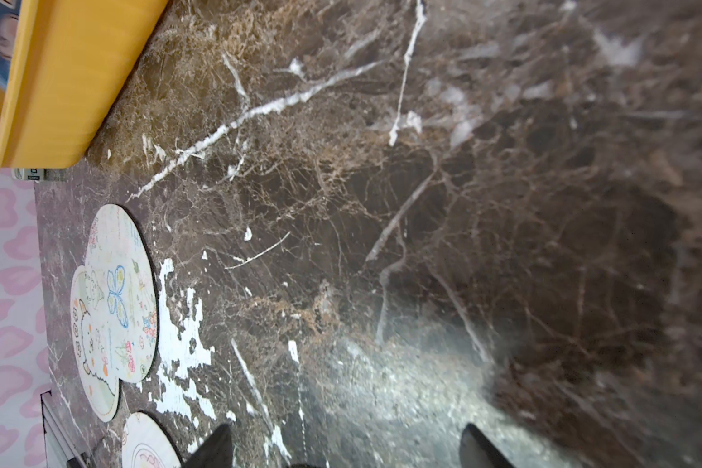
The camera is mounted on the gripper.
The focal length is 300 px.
To lose sight of the yellow storage box at (x=91, y=9) as quickly as possible by panning, which way should the camera go, right or left? -> right
Where would you grab the unicorn-and-moon coaster at (x=115, y=328), its right or left side, to pull it out toward the nearest side edge of the image? -> left
